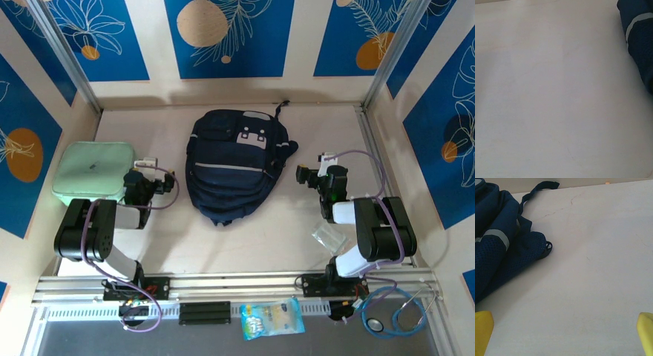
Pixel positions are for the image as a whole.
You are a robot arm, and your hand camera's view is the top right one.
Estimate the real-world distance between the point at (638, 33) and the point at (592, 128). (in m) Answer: Close to 0.111 metres.
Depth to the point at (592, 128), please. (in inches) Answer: Maybe 7.6 inches.
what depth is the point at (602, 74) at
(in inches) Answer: 9.6 inches or so.
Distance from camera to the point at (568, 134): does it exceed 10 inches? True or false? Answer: false
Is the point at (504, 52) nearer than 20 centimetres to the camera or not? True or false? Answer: false
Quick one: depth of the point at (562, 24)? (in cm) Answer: Estimated at 32.3 centimetres.
